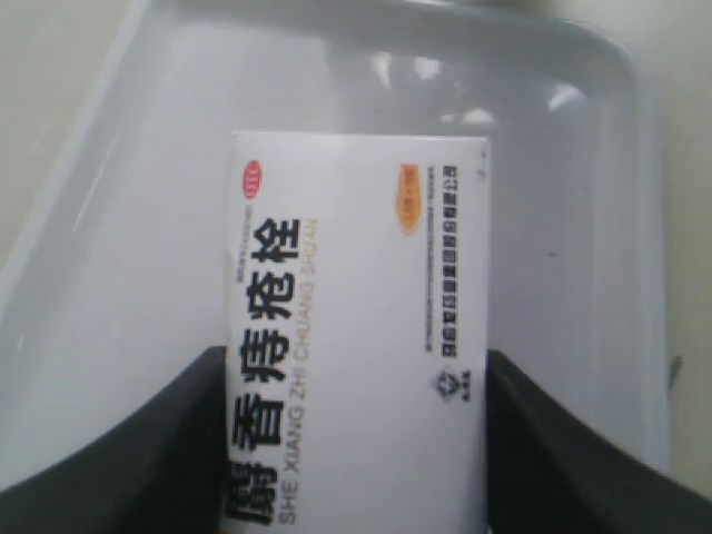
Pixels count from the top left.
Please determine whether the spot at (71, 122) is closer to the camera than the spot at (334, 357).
Nope.
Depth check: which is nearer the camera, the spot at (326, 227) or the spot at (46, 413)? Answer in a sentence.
I'd say the spot at (326, 227).
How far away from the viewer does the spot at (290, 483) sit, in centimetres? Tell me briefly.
Maybe 6.8 centimeters.
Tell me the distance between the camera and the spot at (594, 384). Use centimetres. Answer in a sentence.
The camera is 16.0 centimeters from the spot at (594, 384).
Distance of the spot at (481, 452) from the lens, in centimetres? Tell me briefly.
9.9 centimeters from the camera.
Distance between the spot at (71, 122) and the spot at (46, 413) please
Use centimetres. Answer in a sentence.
My estimate is 10.0 centimeters.
